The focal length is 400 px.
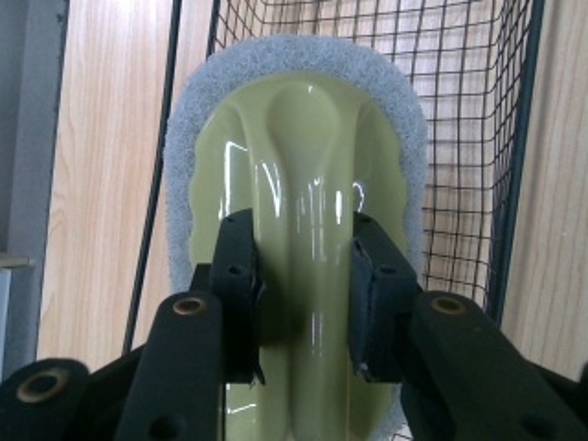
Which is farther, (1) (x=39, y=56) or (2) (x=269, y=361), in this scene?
(1) (x=39, y=56)

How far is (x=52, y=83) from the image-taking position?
3.911 ft

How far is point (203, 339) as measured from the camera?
63mm

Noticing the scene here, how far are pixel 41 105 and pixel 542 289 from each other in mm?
1432

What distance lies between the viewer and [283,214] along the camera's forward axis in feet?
0.28

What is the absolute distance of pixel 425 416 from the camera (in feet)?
0.23

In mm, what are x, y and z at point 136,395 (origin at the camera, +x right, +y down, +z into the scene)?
(-21, 23, 51)

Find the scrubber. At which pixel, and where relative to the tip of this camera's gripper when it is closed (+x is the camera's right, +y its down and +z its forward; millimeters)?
(298, 184), offset (2, -15, -27)

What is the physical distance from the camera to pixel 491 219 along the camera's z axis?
22.9 cm

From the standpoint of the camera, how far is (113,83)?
1.110 feet

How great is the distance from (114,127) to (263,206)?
0.30 m

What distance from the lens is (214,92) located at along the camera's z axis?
4.47 inches

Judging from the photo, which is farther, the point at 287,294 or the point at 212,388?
the point at 287,294

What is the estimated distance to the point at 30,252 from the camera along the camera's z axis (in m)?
1.24

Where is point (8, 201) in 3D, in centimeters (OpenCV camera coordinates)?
(-98.8, -6.7, 128.4)

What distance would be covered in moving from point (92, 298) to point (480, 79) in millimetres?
343

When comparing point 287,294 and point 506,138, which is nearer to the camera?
point 287,294

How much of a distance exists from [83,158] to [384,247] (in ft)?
1.14
